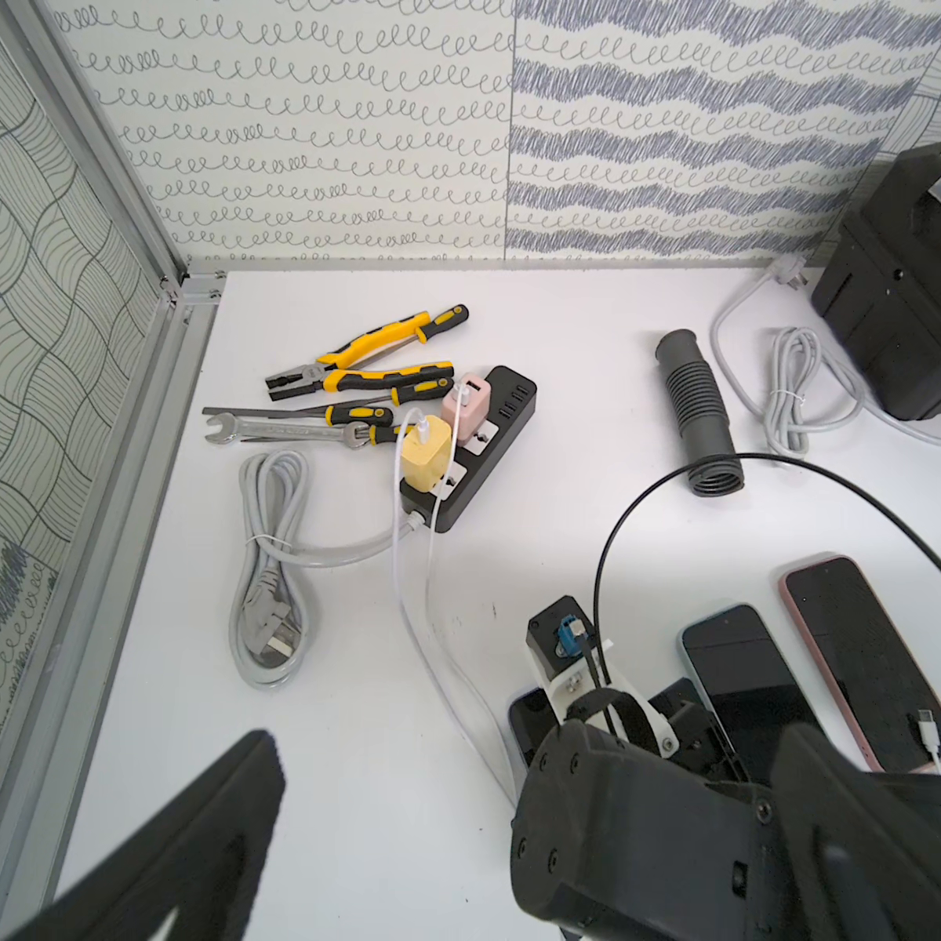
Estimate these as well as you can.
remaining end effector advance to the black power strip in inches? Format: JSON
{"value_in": 15.5}
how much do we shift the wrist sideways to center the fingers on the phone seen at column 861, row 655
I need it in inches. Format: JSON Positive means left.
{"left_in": -10.3}
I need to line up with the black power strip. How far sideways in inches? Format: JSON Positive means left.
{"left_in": 0.7}
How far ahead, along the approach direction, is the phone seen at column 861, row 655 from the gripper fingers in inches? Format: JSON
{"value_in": 9.5}
